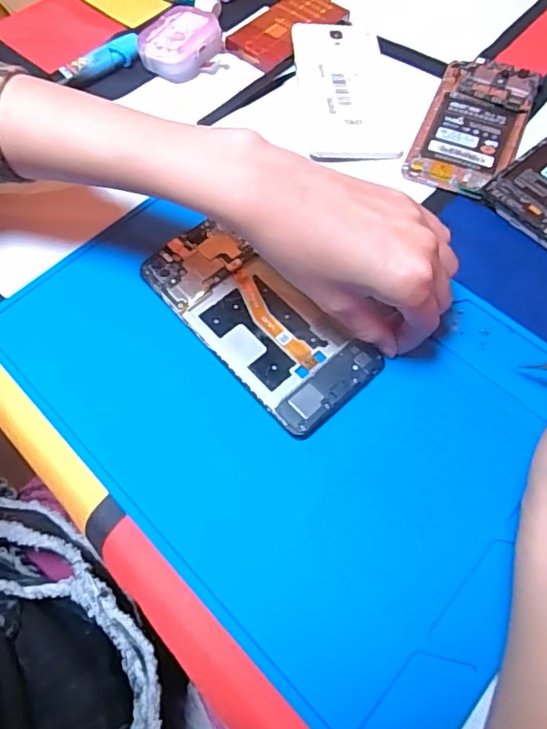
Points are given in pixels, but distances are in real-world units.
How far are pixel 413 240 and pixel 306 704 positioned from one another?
0.682ft

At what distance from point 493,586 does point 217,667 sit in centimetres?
13.1

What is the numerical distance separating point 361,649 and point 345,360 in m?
0.139

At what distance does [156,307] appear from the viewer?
13.31 inches

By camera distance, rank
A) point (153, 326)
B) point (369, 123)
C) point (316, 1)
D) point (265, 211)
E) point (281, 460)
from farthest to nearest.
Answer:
point (316, 1)
point (369, 123)
point (153, 326)
point (281, 460)
point (265, 211)

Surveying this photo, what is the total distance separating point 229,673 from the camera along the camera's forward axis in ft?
0.867

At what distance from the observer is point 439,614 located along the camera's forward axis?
26.8cm

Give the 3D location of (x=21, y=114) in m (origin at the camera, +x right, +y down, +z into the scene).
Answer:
(-0.125, -0.124, 0.258)

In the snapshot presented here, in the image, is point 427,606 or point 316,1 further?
point 316,1

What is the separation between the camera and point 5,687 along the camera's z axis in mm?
325

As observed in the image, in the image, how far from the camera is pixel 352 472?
11.66 inches

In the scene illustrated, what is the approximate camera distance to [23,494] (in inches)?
17.87

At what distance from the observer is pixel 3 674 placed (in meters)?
0.328

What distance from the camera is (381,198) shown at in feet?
0.843

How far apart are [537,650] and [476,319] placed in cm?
18.0

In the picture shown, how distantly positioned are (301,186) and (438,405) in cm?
14.5

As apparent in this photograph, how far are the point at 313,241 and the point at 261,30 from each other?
299mm

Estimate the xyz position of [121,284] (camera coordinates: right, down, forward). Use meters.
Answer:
(-0.097, -0.052, 0.345)

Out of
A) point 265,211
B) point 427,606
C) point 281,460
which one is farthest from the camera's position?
point 281,460

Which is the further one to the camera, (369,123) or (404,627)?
(369,123)

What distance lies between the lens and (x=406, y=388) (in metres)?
0.315

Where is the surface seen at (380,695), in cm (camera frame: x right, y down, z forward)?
(4.5, 13.9, 25.6)

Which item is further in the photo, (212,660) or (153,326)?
(153,326)
